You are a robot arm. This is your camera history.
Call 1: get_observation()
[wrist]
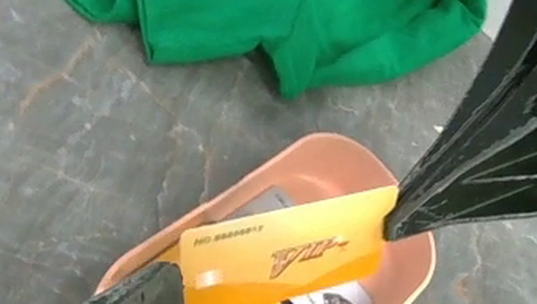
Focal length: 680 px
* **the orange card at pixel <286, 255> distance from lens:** 256 mm
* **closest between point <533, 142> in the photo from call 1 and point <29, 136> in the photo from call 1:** Point <533, 142> in the photo from call 1
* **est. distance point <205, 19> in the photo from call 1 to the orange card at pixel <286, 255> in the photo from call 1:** 193 mm
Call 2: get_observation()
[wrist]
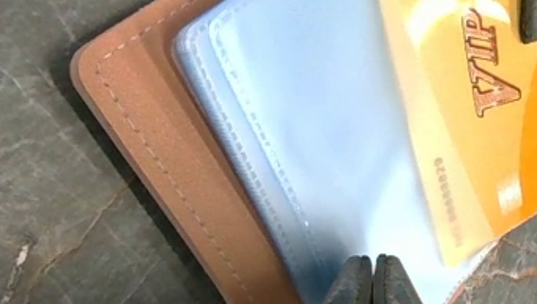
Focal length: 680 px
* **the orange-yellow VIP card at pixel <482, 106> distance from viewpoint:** 167 mm
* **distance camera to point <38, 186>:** 115 mm
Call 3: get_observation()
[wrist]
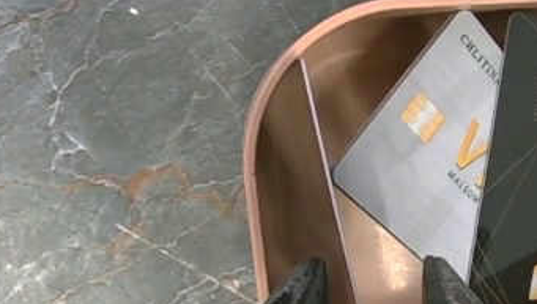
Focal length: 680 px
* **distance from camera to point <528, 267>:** 186 mm
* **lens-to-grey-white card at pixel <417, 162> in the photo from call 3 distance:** 167 mm
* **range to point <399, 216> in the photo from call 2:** 158 mm
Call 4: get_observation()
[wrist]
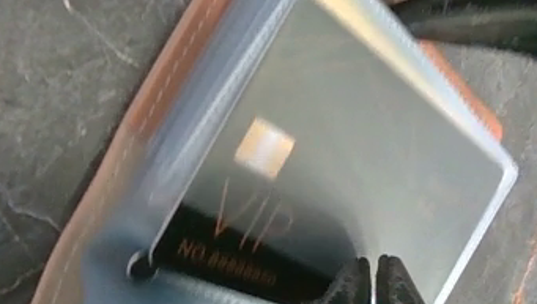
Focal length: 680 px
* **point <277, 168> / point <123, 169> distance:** 27 mm
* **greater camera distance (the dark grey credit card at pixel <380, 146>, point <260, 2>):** The dark grey credit card at pixel <380, 146>
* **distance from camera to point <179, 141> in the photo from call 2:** 126 mm
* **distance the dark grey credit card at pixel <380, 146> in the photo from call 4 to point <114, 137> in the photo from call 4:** 55 mm
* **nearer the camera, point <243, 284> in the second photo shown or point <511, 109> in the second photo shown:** Point <243, 284> in the second photo shown
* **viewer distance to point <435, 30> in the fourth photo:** 142 mm
